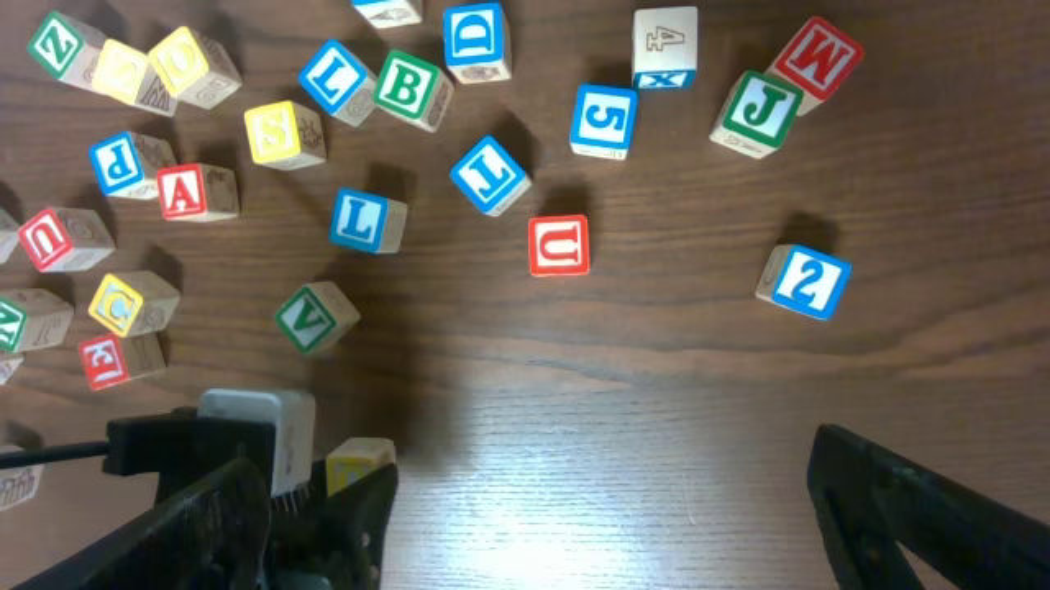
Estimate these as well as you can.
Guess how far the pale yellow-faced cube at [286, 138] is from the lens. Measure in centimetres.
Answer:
29.4 centimetres
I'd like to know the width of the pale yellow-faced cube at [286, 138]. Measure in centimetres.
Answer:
3.9 centimetres
